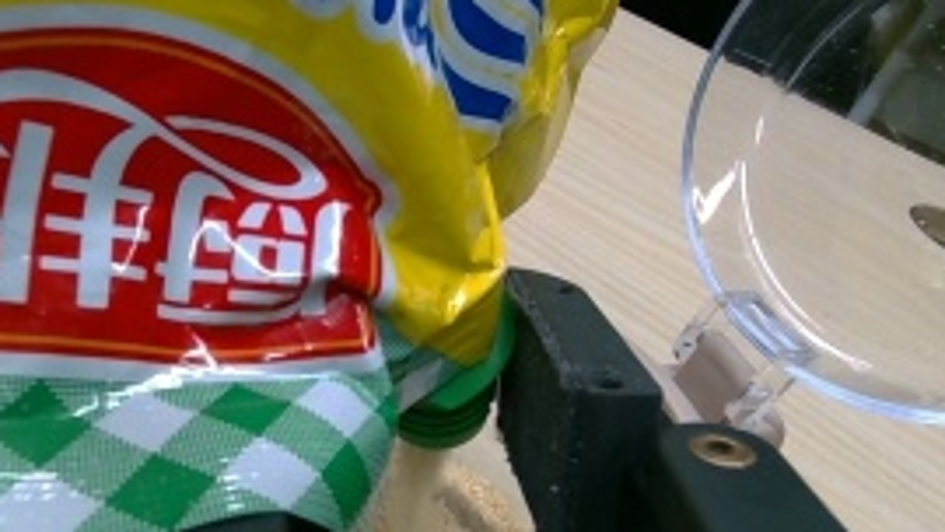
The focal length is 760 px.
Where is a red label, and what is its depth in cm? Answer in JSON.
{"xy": [117, 204], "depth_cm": 6.5}
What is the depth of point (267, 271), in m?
0.072
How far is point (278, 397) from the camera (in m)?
0.071
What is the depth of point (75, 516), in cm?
6.1
